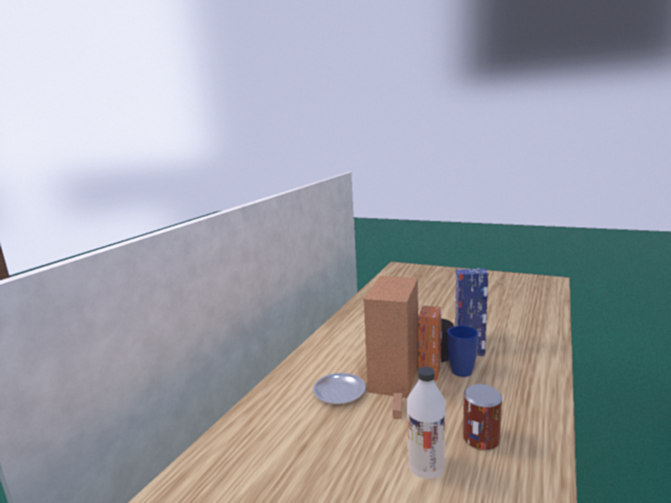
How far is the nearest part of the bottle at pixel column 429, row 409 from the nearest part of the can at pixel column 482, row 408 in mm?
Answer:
69
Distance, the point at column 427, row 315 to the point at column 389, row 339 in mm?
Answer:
128
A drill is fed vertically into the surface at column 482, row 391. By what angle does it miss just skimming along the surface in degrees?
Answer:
90
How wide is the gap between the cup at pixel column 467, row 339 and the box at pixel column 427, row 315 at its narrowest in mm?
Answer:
18
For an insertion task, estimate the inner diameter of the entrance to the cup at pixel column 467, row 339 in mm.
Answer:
69
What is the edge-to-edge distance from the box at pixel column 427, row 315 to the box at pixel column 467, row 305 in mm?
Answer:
74
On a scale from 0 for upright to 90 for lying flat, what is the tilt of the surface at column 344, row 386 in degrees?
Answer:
89
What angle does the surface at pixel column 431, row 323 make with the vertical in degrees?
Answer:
0
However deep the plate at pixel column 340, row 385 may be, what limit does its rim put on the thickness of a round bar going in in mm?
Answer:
121
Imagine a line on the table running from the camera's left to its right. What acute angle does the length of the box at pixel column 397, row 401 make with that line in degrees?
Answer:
80
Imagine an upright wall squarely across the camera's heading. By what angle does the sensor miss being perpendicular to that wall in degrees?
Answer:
73
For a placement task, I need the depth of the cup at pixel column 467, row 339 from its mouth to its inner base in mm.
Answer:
112
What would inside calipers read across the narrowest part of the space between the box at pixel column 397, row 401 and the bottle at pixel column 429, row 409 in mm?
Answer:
108
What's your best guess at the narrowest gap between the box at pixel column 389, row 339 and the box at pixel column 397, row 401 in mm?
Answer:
15
